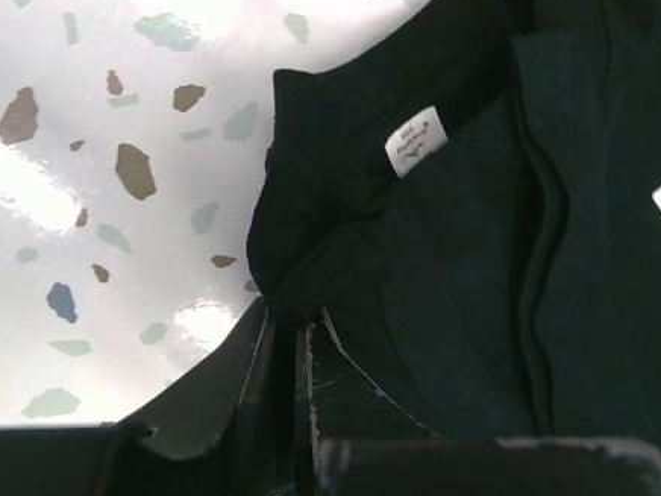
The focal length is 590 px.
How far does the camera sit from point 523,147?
23.0 cm

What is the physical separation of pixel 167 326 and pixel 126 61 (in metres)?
0.099

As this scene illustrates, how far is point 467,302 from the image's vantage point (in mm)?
242

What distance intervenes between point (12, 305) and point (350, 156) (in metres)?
0.135

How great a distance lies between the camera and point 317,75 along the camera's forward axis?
212 mm

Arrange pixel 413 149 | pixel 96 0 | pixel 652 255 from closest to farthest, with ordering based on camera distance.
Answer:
pixel 96 0 → pixel 413 149 → pixel 652 255

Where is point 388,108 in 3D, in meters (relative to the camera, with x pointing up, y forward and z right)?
(0.053, 0.220, 0.022)

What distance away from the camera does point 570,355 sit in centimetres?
26.0

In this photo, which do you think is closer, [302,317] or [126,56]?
[302,317]

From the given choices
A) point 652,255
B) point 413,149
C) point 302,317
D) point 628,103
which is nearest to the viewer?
point 302,317

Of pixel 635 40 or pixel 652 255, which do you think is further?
pixel 652 255

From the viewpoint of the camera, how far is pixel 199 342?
23.2 cm

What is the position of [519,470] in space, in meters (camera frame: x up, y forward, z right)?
(-0.012, 0.033, 0.010)

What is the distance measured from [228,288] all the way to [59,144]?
80mm

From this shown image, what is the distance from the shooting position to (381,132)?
0.219 meters

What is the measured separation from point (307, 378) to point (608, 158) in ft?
0.677

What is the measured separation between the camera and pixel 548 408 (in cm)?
26.6

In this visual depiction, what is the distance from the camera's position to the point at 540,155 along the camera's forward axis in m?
0.232

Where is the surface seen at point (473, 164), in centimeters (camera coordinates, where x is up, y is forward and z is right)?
(3.3, 22.9, 5.6)

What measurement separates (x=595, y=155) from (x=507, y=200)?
0.043 metres

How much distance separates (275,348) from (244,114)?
0.412 ft

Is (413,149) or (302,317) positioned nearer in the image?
(302,317)

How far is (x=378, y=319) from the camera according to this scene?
0.720 feet
